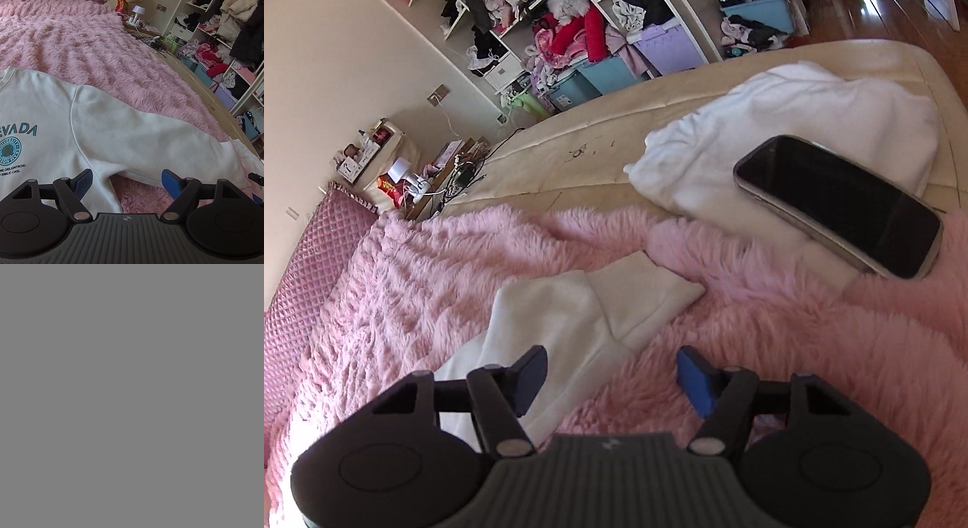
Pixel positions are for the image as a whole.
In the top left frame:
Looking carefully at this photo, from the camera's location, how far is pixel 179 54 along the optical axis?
188.2cm

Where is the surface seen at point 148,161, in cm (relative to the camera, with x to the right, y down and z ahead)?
(2.6, 4.8, 23.8)

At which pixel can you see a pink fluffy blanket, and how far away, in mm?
(89, 48), 469 mm

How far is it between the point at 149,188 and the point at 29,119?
21.8 centimetres

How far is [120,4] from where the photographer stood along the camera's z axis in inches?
47.85

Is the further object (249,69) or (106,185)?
(249,69)

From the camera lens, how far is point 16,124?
7.45 inches

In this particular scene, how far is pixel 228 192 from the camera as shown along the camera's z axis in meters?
0.075

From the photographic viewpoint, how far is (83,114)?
0.247m

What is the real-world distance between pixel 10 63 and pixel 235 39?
2048 millimetres

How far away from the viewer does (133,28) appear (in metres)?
1.059

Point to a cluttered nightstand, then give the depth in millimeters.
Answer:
[138, 19], 1100 millimeters

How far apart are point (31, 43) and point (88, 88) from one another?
32.4cm

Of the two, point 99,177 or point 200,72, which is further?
point 200,72

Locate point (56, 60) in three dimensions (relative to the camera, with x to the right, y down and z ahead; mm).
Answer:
(-205, -198, 345)

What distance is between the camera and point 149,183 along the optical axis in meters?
0.209

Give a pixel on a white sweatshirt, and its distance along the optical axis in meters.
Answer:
(30,113), 0.214 meters

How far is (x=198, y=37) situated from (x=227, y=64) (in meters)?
0.693

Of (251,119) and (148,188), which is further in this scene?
(251,119)

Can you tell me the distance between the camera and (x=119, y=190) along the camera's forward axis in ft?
0.632
